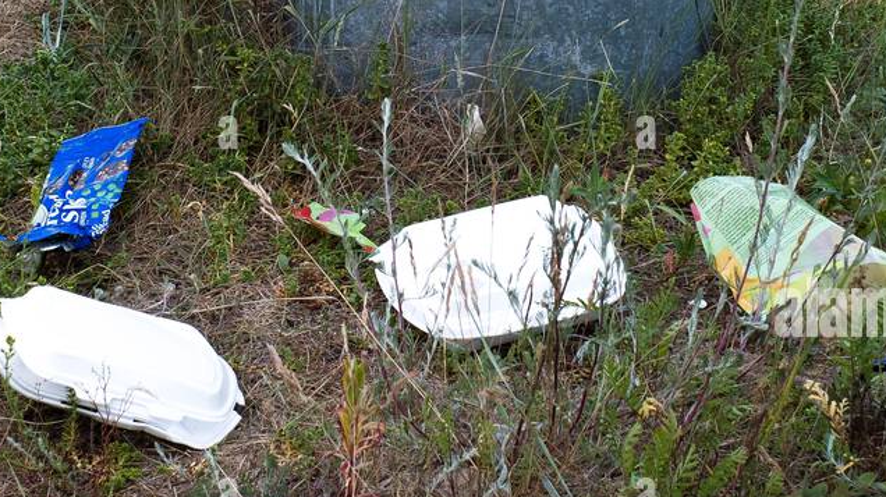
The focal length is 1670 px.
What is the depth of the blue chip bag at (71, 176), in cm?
293.0
